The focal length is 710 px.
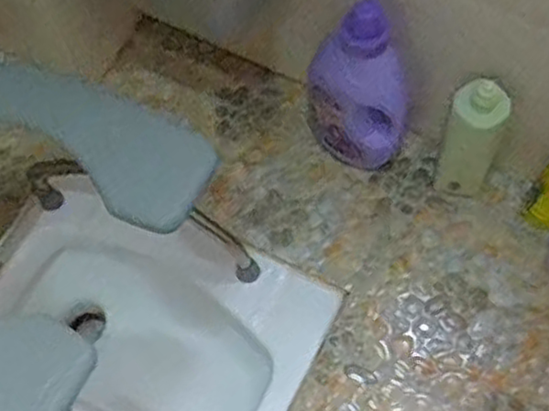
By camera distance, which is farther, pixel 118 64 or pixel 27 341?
pixel 118 64

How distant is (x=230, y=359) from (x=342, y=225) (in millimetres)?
278

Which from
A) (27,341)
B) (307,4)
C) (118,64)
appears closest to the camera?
(27,341)

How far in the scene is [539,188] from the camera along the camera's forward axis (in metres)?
1.117

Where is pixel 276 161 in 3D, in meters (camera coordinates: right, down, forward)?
(0.003, -0.069, 1.139)

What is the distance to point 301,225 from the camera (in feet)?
3.679

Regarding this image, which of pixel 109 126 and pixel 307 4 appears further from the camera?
pixel 307 4

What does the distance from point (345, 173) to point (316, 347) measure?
0.910ft

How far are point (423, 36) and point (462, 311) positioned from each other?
403 mm

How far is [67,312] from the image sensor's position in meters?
1.248

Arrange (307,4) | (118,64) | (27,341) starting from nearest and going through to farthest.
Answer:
1. (27,341)
2. (307,4)
3. (118,64)

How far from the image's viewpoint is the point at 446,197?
109.1 cm

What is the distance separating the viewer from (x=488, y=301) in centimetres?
105.7

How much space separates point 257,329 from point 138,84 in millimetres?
440

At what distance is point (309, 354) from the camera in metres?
1.051

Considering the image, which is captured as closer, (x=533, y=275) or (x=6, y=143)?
(x=533, y=275)

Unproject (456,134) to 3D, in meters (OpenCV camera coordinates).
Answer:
(0.269, -0.104, 1.053)

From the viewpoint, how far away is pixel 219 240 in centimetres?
108.2

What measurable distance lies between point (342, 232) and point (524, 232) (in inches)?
10.88

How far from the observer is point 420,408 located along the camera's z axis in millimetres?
1014

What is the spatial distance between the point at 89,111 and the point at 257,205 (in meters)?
0.465

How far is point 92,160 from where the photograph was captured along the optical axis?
0.713 meters

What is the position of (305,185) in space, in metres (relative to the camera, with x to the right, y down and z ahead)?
(0.049, -0.031, 1.125)
